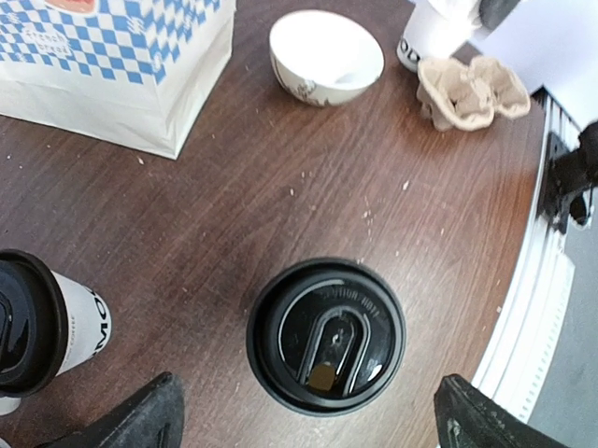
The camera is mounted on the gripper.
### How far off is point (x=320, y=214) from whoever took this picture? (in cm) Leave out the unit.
29.6

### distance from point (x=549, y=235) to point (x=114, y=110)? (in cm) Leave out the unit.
54.2

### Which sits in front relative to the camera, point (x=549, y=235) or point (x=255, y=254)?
point (x=255, y=254)

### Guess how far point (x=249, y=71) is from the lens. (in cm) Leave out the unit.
32.3

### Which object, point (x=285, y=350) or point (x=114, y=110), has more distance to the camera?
point (x=114, y=110)

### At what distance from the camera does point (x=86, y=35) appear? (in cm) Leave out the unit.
13.7

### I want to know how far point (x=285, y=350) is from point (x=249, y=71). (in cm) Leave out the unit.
30.5

